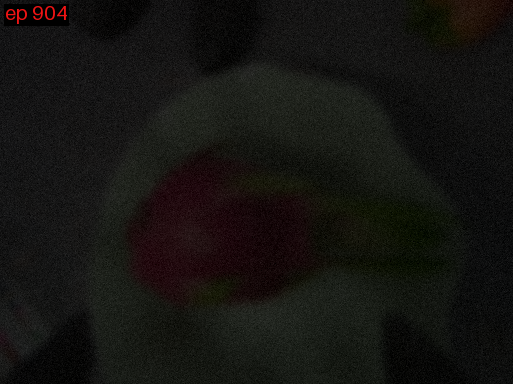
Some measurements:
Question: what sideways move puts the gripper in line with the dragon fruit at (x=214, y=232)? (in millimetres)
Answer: left by 9 mm

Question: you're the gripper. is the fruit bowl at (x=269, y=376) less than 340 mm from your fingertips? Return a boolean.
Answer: true

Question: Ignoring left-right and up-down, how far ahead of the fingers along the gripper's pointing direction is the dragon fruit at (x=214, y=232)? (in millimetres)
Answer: 80 mm

